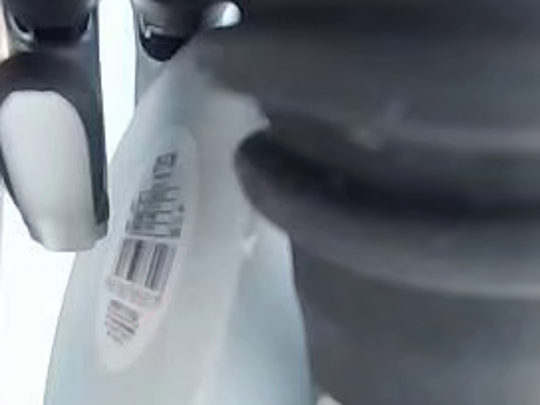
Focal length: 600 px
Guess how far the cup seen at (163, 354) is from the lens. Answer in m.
About 0.092 meters from the camera.
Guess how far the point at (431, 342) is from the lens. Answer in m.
About 0.064 meters from the camera.
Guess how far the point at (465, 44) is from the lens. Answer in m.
About 0.049 meters from the camera.
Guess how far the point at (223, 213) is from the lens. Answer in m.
About 0.085 meters from the camera.
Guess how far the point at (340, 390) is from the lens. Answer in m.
About 0.074 meters from the camera.
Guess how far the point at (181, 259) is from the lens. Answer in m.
About 0.092 meters from the camera.
